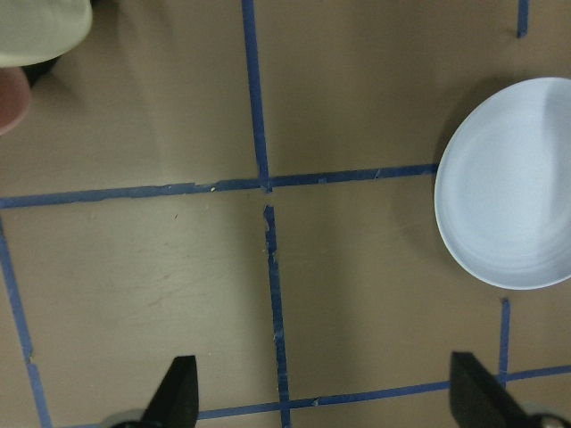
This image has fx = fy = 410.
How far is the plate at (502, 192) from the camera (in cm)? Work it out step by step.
True size ≈ 18.5 cm
Edge pixels: (502, 90), (502, 287)
Size in the image = 287 − 90 = 197 px
Depth = focal length × true size / size in the image = 410 × 18.5 / 197 = 38.5 cm
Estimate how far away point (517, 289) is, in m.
0.40
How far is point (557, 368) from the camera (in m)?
0.46
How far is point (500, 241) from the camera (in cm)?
41.2
